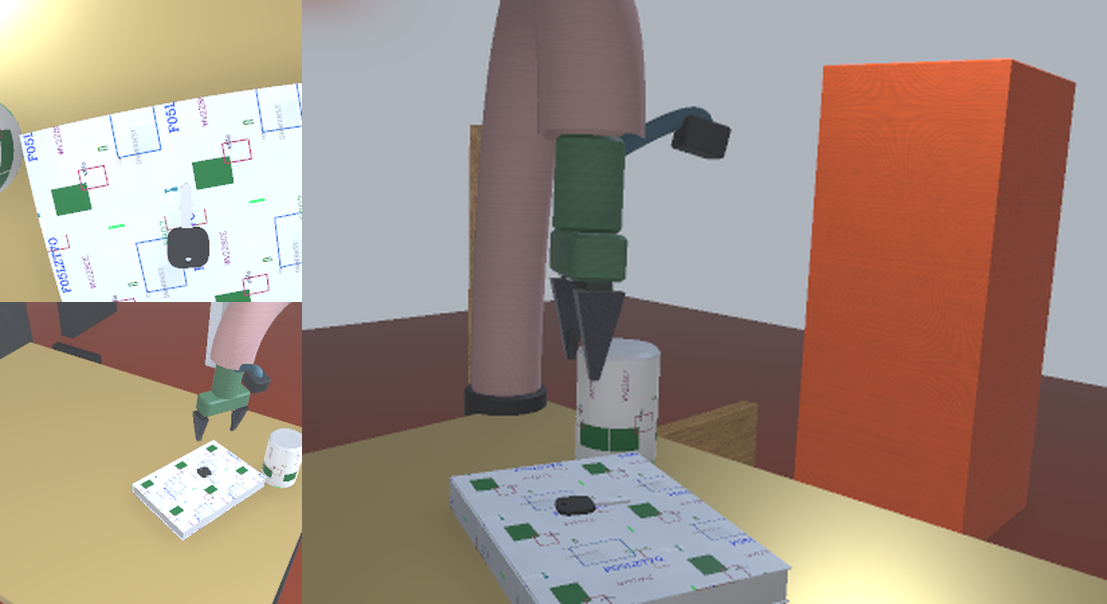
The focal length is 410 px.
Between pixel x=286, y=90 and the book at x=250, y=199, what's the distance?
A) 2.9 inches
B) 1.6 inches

A

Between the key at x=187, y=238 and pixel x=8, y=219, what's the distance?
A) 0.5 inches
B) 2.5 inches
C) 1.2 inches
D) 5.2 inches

D

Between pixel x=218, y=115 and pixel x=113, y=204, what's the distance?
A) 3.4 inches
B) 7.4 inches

A

